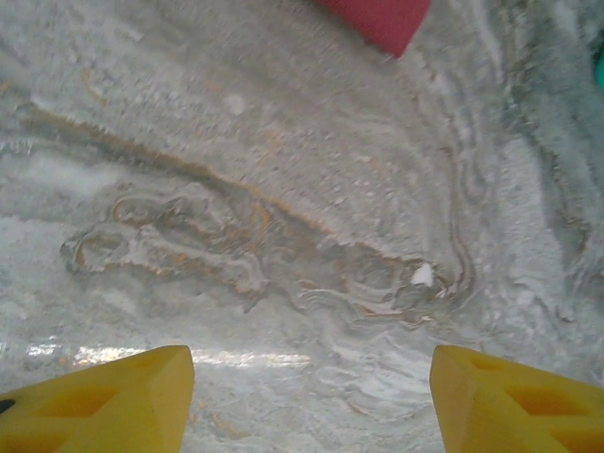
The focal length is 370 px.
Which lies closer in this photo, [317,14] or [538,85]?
[317,14]

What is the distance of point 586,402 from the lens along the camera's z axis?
0.208 ft

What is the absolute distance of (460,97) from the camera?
248 millimetres

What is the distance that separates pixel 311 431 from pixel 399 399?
78 mm

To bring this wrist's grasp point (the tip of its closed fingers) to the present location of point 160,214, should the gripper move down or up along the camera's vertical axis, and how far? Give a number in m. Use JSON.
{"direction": "up", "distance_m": 0.041}

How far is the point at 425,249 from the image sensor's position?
0.27 metres

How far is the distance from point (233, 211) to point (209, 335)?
0.07 metres

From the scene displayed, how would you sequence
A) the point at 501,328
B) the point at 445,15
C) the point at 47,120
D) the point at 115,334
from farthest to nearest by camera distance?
the point at 501,328
the point at 445,15
the point at 115,334
the point at 47,120

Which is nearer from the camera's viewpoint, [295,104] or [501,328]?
[295,104]

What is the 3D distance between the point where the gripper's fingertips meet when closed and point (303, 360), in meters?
0.16

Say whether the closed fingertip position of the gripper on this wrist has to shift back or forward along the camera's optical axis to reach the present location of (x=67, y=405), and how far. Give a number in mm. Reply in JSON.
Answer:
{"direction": "back", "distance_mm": 24}

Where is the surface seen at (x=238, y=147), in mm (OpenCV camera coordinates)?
(-36, -42, 194)

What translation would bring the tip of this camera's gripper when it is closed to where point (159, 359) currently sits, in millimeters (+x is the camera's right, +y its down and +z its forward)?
(-34, -6, -12)

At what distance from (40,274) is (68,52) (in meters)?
0.10

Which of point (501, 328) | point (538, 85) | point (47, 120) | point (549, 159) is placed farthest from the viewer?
point (501, 328)

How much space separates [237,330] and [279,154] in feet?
0.35

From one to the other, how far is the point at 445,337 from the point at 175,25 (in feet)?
0.94

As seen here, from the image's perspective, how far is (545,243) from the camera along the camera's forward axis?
0.33 m

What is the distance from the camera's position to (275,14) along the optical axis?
18.5cm

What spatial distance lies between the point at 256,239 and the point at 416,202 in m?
0.12

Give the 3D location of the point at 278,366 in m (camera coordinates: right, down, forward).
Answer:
(-0.018, 0.090, 0.237)

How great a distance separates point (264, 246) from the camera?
21.3 cm

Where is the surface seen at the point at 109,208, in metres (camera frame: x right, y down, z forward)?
(-0.094, -0.009, 0.174)

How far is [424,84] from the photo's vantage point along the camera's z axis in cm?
23.3

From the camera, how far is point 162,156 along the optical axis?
179mm

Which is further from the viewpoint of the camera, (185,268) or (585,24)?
(585,24)

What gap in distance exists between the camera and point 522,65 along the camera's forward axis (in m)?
0.27
